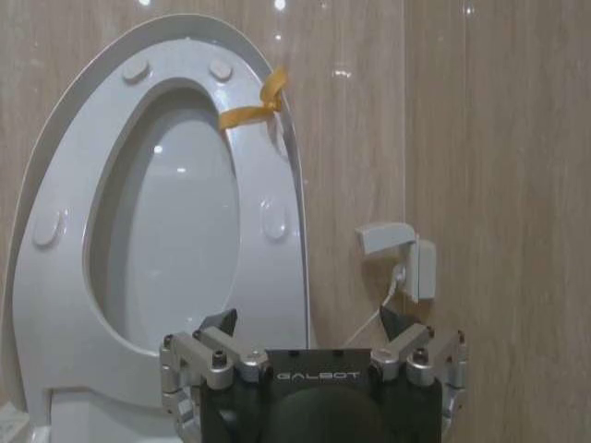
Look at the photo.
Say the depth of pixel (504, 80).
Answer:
That's 16.8 inches.
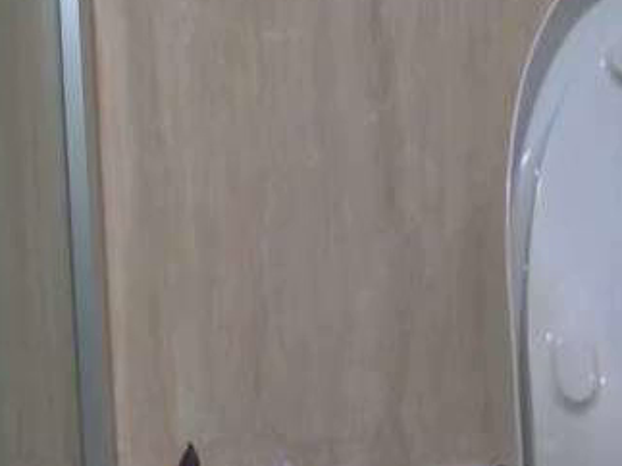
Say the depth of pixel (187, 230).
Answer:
That's 29.4 inches.
